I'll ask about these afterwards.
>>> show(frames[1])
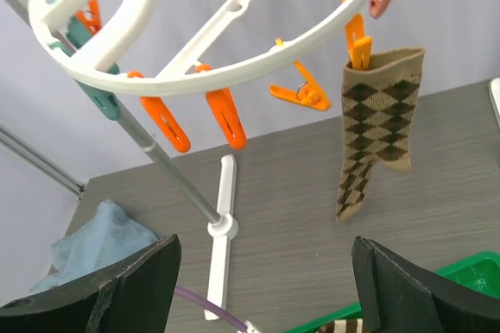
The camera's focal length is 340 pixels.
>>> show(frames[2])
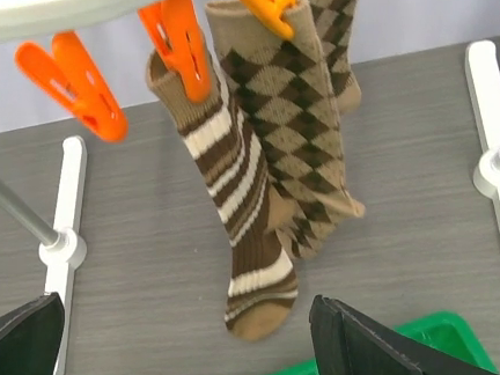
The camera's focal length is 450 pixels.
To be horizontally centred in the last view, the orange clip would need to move right.
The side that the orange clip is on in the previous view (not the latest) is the right.
